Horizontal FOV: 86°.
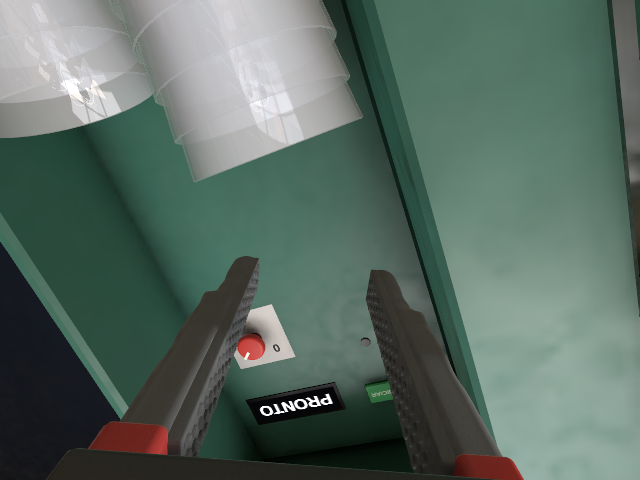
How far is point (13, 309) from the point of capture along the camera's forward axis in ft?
4.672

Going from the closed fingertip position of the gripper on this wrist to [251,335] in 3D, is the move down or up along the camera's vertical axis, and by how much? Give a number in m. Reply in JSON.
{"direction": "down", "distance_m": 0.094}

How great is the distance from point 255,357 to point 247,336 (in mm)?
29

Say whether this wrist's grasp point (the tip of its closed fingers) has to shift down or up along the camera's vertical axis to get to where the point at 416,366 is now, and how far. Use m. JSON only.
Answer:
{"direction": "down", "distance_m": 0.018}

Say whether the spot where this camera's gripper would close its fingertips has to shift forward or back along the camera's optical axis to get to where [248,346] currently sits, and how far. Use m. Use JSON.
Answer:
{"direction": "forward", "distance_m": 0.239}

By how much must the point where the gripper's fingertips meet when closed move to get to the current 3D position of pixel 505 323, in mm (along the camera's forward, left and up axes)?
(5, -96, -23)

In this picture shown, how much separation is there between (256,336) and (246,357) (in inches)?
1.17

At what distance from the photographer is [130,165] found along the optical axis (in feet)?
1.220

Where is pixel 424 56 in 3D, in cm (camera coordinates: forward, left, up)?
(13.7, -4.2, 7.3)

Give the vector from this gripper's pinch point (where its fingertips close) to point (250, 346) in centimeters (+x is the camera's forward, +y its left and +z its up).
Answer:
(23.8, 7.9, -10.7)

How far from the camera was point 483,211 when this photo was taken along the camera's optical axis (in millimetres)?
155

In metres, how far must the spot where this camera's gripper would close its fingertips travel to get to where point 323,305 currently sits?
0.240

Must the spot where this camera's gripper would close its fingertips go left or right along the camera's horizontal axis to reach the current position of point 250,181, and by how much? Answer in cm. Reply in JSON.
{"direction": "left", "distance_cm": 7.0}

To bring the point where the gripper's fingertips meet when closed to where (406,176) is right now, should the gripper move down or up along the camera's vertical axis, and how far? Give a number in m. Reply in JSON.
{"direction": "up", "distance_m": 0.056}

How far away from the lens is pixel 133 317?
0.354m

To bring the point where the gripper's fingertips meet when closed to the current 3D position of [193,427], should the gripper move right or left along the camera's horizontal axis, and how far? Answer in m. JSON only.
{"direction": "left", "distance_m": 0.025}

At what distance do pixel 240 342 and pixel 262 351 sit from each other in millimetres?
28

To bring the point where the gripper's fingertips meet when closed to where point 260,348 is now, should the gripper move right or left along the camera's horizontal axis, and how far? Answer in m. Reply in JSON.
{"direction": "left", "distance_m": 0.067}

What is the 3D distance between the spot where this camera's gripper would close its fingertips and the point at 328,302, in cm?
23.7

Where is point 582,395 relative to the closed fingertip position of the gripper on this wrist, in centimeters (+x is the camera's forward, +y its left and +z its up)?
(1.3, -14.1, -6.3)
